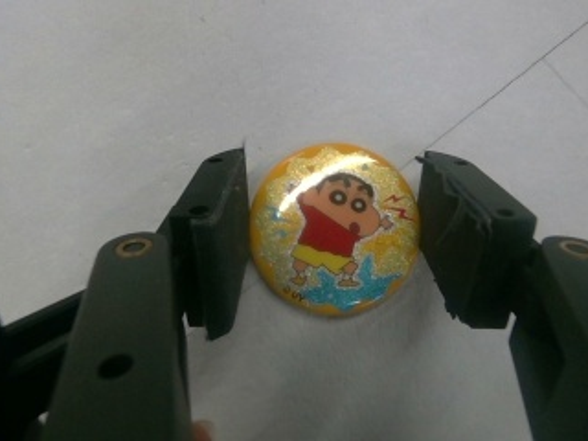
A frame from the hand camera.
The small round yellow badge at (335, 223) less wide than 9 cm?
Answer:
yes
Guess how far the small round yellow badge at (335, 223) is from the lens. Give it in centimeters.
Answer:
9.2
